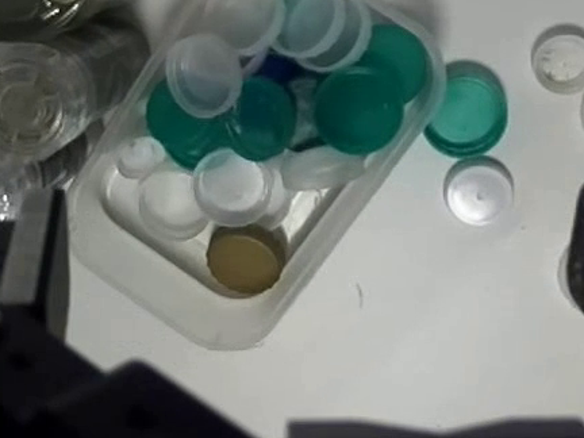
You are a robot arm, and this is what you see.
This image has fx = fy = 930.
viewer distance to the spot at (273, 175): 0.459 m
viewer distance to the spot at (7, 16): 0.357 m
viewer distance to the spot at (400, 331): 0.495 m
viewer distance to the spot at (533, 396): 0.498 m
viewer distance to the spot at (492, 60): 0.449 m
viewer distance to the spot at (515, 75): 0.451 m
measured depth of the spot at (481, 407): 0.503 m
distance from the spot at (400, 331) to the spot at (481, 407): 0.055 m
